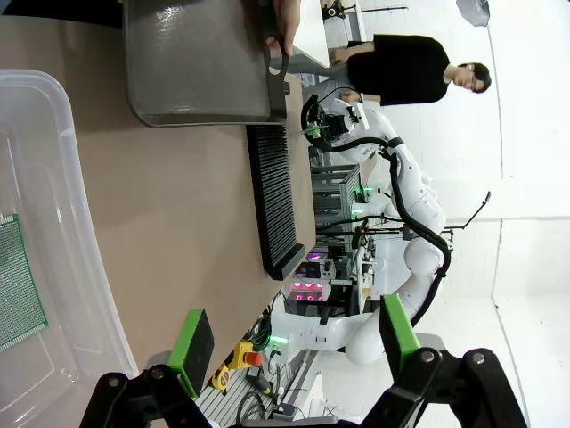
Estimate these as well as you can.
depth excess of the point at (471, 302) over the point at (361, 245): 5 feet
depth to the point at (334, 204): 10 feet
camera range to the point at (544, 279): 13 feet
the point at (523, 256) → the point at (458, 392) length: 17 feet
